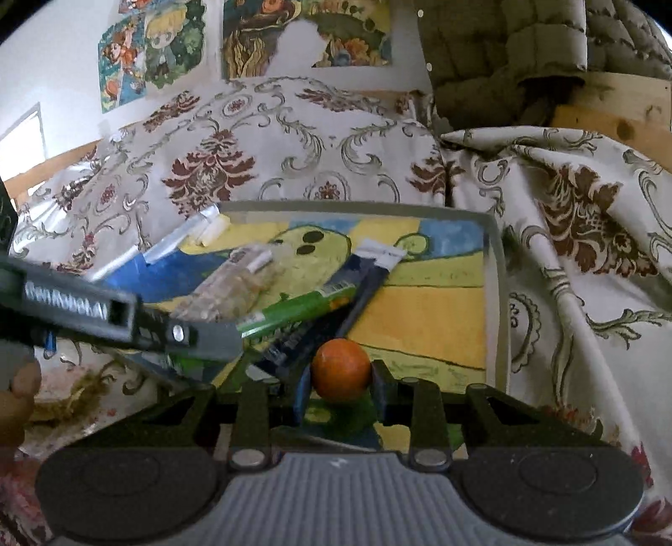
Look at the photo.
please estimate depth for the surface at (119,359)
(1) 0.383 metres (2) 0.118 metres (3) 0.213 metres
3
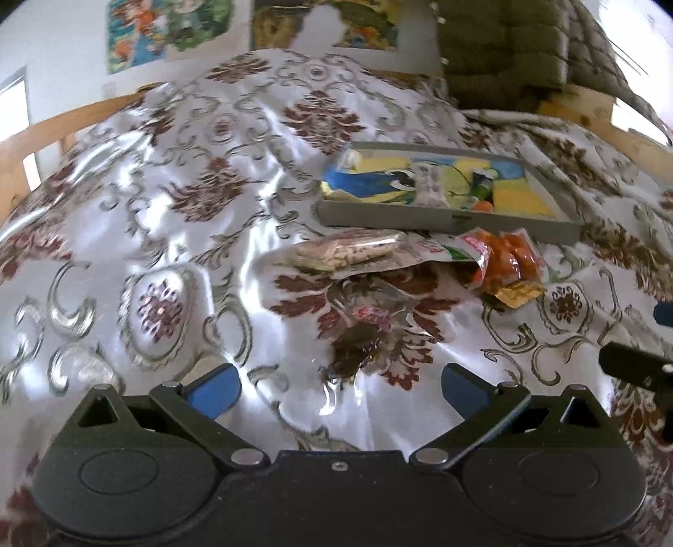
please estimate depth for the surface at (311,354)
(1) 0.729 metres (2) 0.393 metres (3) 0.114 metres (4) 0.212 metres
4
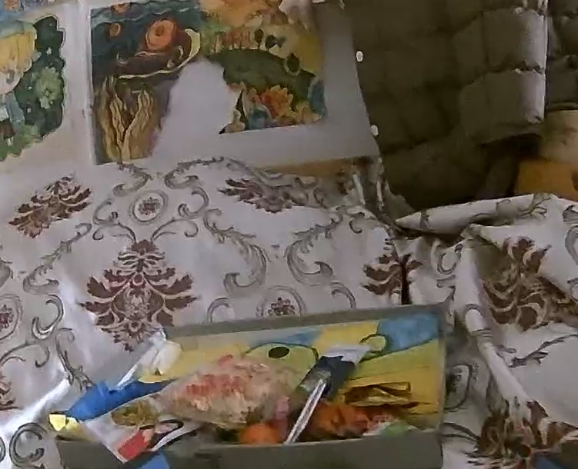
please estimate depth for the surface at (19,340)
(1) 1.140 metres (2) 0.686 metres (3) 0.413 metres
2
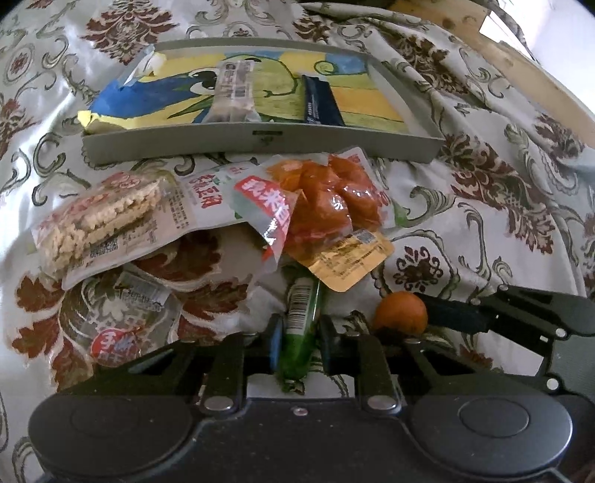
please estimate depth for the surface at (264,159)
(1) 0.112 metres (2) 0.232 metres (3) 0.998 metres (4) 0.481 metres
2
